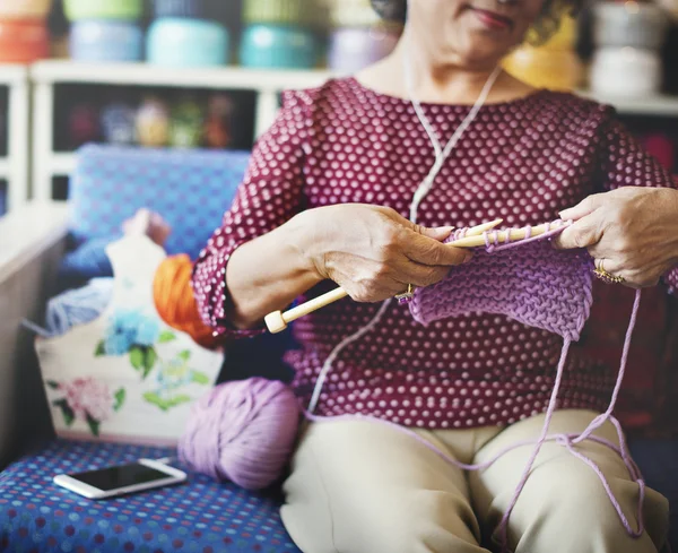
Range to the wooden knitting needle at <338, 294>? [m] Reply in plain English. -> About 1.45 metres.
Range to the floral fabric basket at <127, 363>? [m] Reply in plain English. -> About 1.76 metres.
Range to the white smartphone at <121, 480>? [m] Reply in plain English. -> About 1.61 metres.
Range to pixel <321, 249>? [m] Reply in plain English. -> About 1.46 metres.
Range to pixel <354, 345>? [m] Reply in plain English. -> About 1.60 metres.
Range to pixel <254, 78>? [m] Reply in plain English. -> About 2.45 metres.
Range to pixel <484, 397>? [m] Reply in plain English. -> Depth: 1.56 metres.
